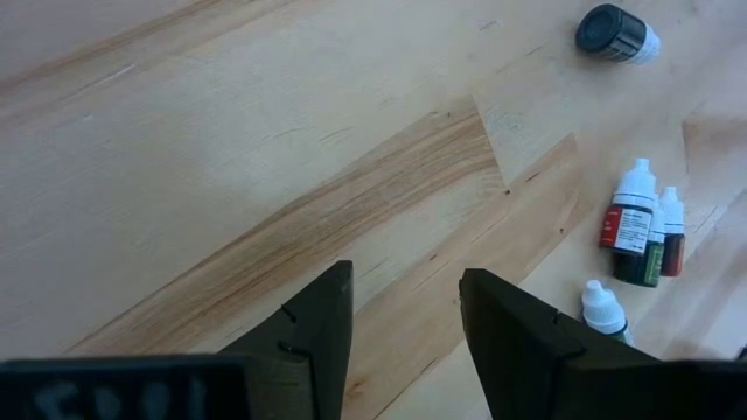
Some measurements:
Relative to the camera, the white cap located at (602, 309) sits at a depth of 0.18 m.
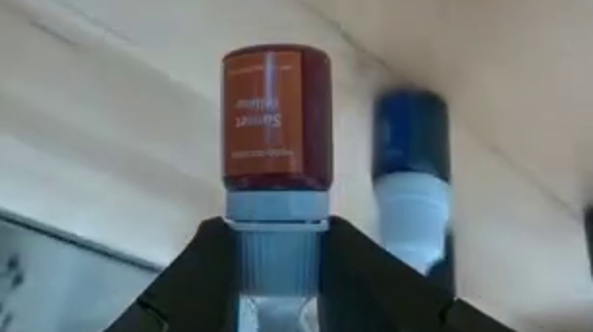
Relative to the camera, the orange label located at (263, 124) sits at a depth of 0.10 m.
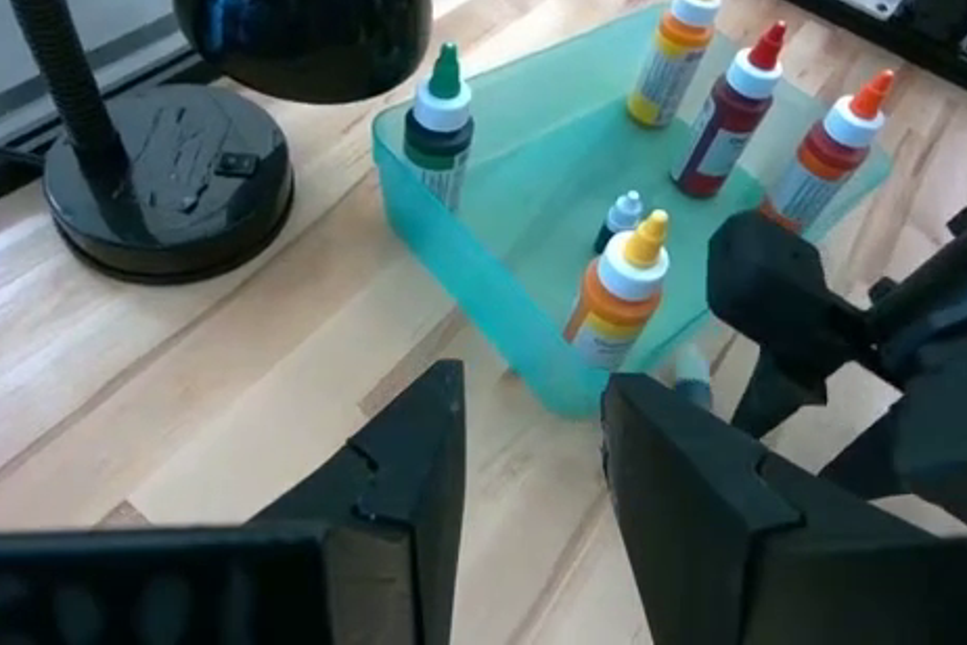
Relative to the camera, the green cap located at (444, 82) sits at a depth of 0.33 m.
